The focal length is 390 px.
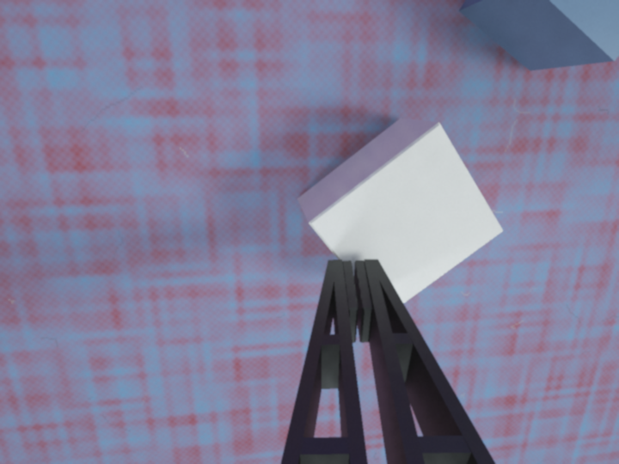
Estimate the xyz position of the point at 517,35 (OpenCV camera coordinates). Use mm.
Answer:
(56, -53, 105)

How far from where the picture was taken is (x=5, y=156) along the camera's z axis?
0.106 m

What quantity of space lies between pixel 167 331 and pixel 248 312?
2.7 centimetres

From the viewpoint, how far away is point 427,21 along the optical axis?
111mm

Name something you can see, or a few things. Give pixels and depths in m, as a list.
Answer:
- block [402,206]: 0.098 m

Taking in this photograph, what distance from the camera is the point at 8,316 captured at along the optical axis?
0.396 feet

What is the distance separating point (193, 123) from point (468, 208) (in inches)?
3.11

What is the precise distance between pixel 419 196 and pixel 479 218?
0.72 inches

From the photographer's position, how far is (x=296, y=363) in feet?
0.462

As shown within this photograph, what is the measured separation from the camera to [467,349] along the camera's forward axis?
15.0cm

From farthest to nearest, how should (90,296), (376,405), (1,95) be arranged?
(376,405)
(90,296)
(1,95)

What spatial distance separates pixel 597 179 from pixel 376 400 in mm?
113

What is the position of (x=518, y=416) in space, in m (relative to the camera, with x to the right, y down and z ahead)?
(0.089, 0.078, 0.165)

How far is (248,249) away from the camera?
4.91 inches

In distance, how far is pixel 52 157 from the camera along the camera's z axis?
0.355 feet

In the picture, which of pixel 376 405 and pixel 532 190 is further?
pixel 376 405

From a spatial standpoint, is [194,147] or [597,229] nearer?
[194,147]

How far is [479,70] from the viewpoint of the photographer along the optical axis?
117mm
